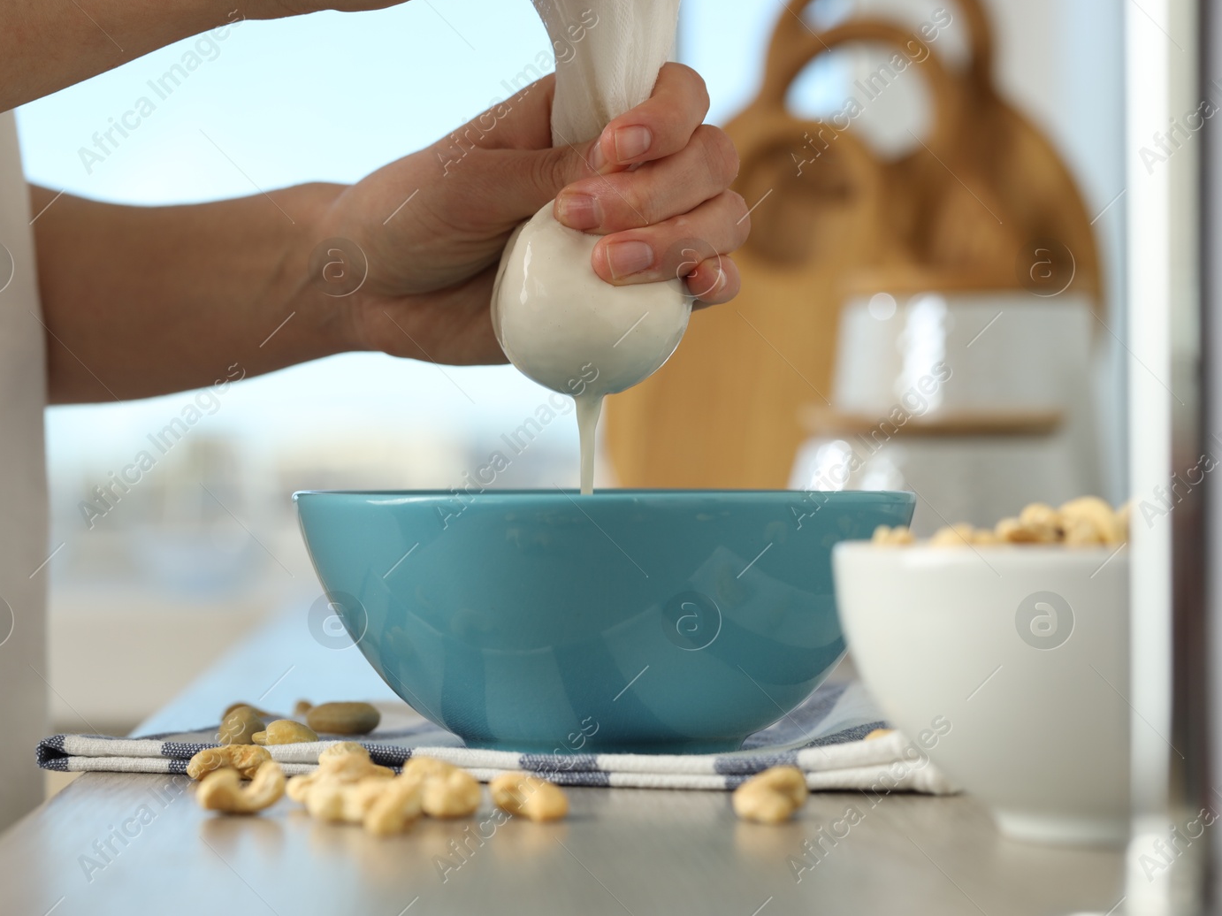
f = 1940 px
Looking at the white ceramic bowl at (x=1002, y=673) and the cashew nut at (x=239, y=796), the camera sits closer to the white ceramic bowl.
Of the turquoise ceramic bowl at (x=591, y=605) and pixel (x=1080, y=580), nearest the camera position is pixel (x=1080, y=580).
From the viewpoint of this photo, pixel (x=944, y=740) is 20.9 in away.
